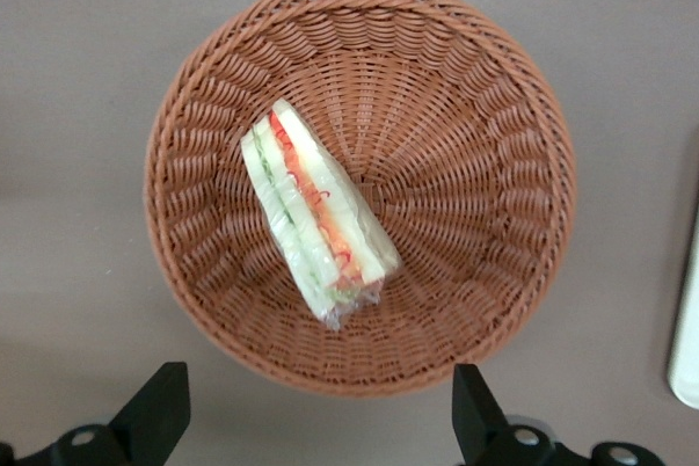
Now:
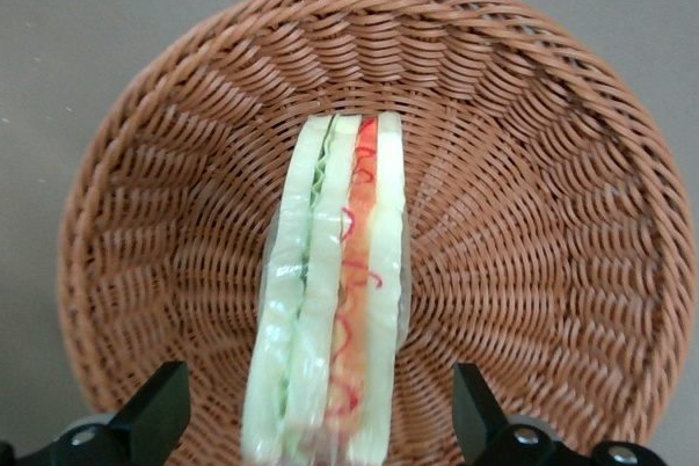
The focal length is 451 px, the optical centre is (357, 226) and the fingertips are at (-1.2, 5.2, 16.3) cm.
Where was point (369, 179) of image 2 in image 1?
[290, 146]
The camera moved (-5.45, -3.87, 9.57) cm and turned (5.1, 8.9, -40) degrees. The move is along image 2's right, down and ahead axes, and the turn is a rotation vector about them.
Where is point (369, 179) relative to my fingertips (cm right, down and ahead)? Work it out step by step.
Same point in image 1: (290, 146)
Lens distortion: small
Without the rotation = (290, 146) rotated by (-5.1, -8.9, 40) degrees = (279, 134)
Shift in x = 279 - 369 = -90 px
Pixels from centre = 279 - 357 = -78 px
Depth = (focal length * move right - pixels from centre * move ahead) / shift = (451 * (-5.45) - (-78) * 9.57) / (-90) = (-2457.95 - (-746.46)) / (-90) = -1711.49 / (-90) = 19.0 cm
Right of the camera = (x - centre x) * depth / focal length = (369 - 357) * 19.0 / 451 = 0.5 cm
Down from the camera = (y - centre y) * depth / focal length = (179 - 226) * 19.0 / 451 = -2.0 cm
Offset = (right, down, depth) - fingertips = (0.5, -2.0, 19.0) - (-1.2, 5.2, 16.3) = (1.7, -7.2, 2.7) cm
Between the fingers? no
